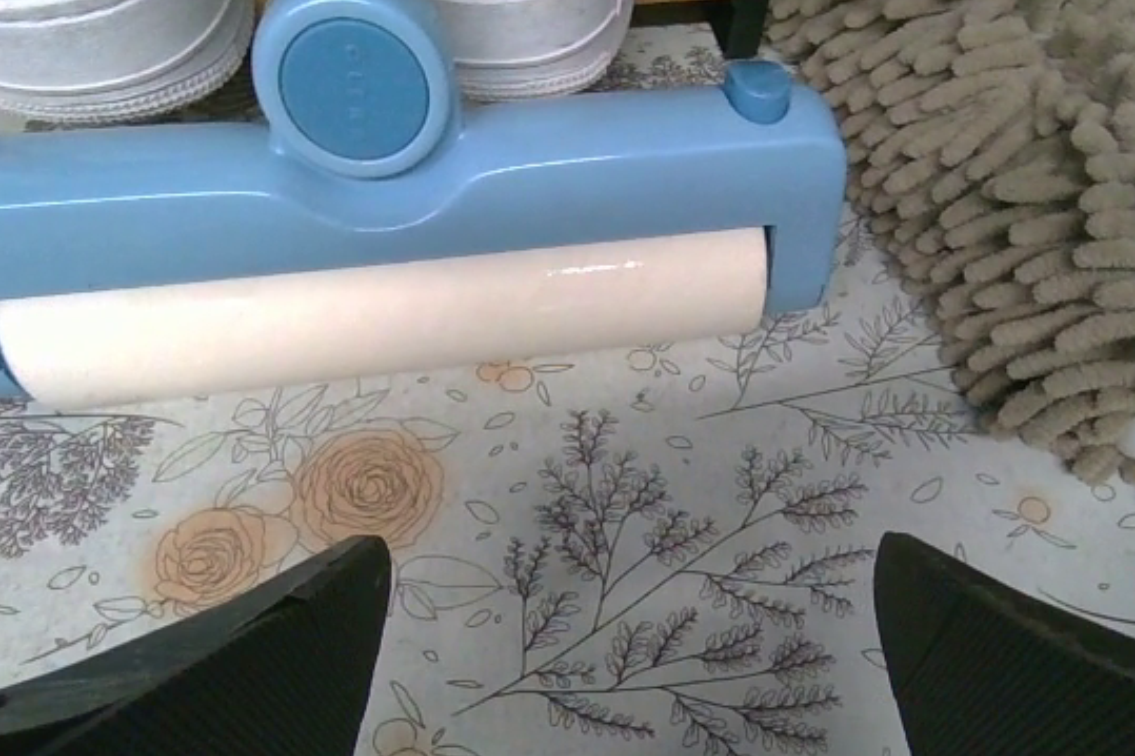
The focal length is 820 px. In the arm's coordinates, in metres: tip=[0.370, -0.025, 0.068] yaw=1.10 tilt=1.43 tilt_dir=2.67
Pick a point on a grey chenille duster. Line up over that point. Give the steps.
Grey chenille duster: pixel (1026, 205)
Going straight down, the gripper lands at: (619, 639)
Offset right in the image ≈ 0.101 m
Offset up in the image ≈ 0.099 m
Image right, in the arm's axes = (cos(yaw), sin(yaw)) = (cos(1.10), sin(1.10)) = (0.454, 0.891)
Image up, in the arm's axes = (-sin(yaw), cos(yaw)) = (-0.891, 0.454)
Move = offset right × image right + offset up × image up = 0.101 × (0.454, 0.891) + 0.099 × (-0.891, 0.454) = (-0.042, 0.135) m
Target = tip + move = (0.370, -0.025) + (-0.042, 0.135) = (0.328, 0.110) m
Length of the move = √((-0.042)² + 0.135²) = 0.141 m
Lined up before the move (within 0.02 m)? 0.141 ≥ 0.02, so no
